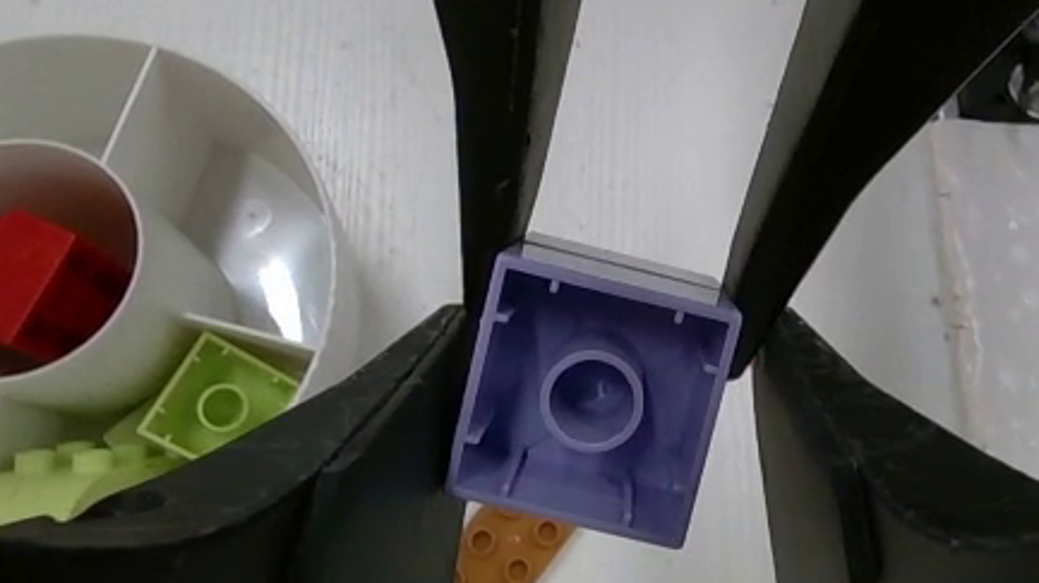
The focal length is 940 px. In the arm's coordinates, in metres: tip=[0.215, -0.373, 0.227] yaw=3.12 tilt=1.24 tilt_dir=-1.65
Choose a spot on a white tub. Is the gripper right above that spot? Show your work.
White tub: pixel (236, 152)
Spot straight below the gripper: (613, 326)
Offset right in the picture ≈ -0.119 m
Offset up in the picture ≈ 0.106 m
Picture right, in the arm's axes = (cos(yaw), sin(yaw)) = (cos(3.12), sin(3.12)) = (-1.000, 0.022)
Picture up, in the arm's axes = (-sin(yaw), cos(yaw)) = (-0.022, -1.000)
Move = offset right × picture right + offset up × picture up = -0.119 × (-1.000, 0.022) + 0.106 × (-0.022, -1.000) = (0.117, -0.109) m
Target = tip + move = (0.215, -0.373) + (0.117, -0.109) = (0.332, -0.482) m
Length of the move = √(0.117² + (-0.109)²) = 0.160 m
Lined up (within 0.02 m)? 0.160 ≥ 0.02, so no
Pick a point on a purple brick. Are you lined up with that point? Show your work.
Purple brick: pixel (591, 399)
Spot straight below the gripper: (613, 326)
Offset right in the picture ≈ -0.005 m
Offset up in the picture ≈ -0.014 m
Picture right, in the arm's axes = (cos(yaw), sin(yaw)) = (cos(3.12), sin(3.12)) = (-1.000, 0.022)
Picture up, in the arm's axes = (-sin(yaw), cos(yaw)) = (-0.022, -1.000)
Move = offset right × picture right + offset up × picture up = -0.005 × (-1.000, 0.022) + (-0.014) × (-0.022, -1.000) = (0.005, 0.014) m
Target = tip + move = (0.215, -0.373) + (0.005, 0.014) = (0.220, -0.359) m
Length of the move = √(0.005² + 0.014²) = 0.015 m
Lined up (within 0.02 m)? 0.015 < 0.02, so yes
